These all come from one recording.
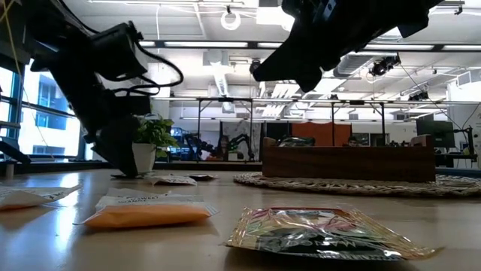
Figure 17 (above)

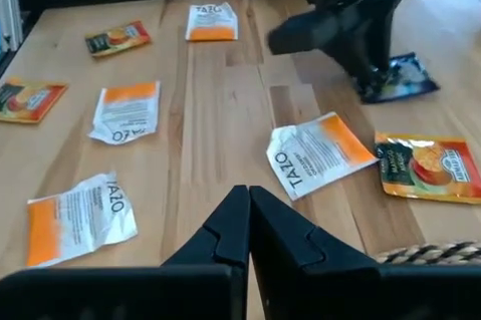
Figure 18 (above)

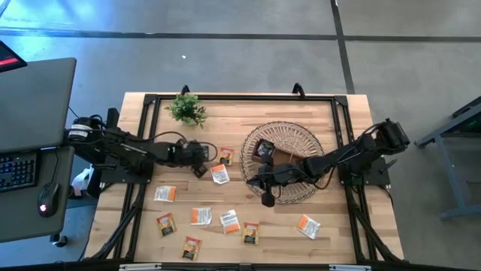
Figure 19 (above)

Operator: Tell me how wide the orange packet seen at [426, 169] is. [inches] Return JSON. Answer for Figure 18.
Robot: {"result_in": 2.9}
